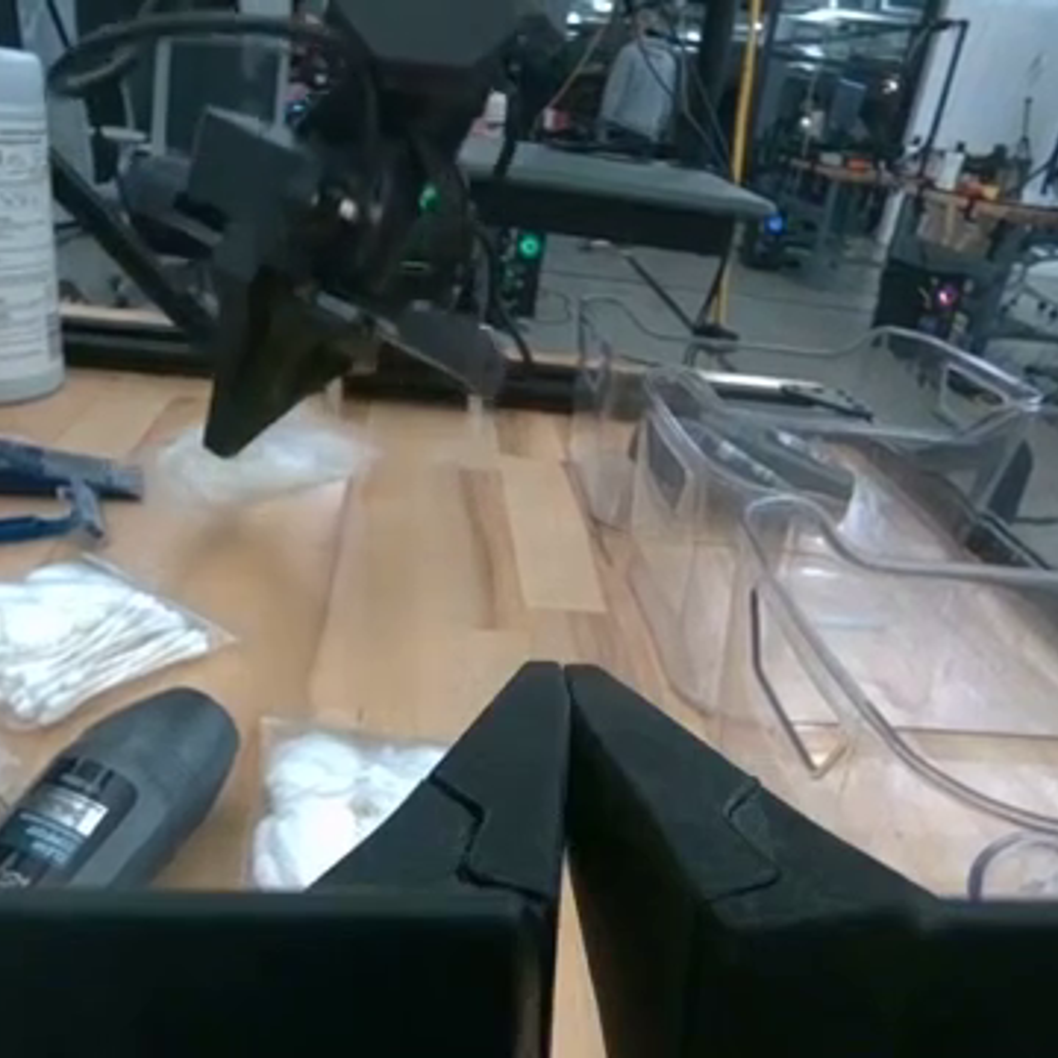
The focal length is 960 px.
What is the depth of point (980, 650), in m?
0.477
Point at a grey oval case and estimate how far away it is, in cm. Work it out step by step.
Position in the image: (98, 794)
Endpoints: (55, 762), (170, 863)
Apparent span = √((170 - 55)² + (863 - 762)²) = 153 px
Actual span ≈ 4.3 cm
Depth = focal length × actual span / apparent span = 960 × 4.3 / 153 = 27.0 cm
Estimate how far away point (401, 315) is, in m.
0.375
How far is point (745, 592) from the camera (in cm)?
32.7
